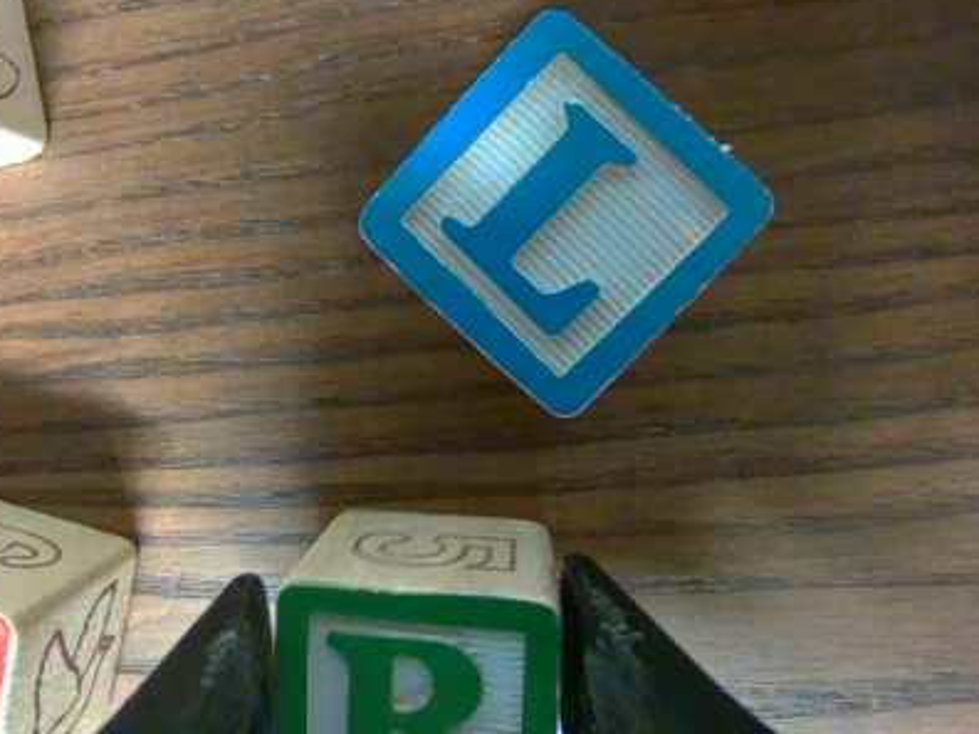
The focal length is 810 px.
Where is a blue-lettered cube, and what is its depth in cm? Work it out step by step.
Location: (564, 213)
Edges: (460, 328), (667, 102)
Span in the image = √((667 - 460)² + (328 - 102)²) = 306 px
Physical span ≈ 3.0 cm
Depth = focal length × physical span / span in the image = 810 × 3.0 / 306 = 7.9 cm
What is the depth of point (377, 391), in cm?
11.4
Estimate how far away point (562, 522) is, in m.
0.110
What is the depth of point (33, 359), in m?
0.122
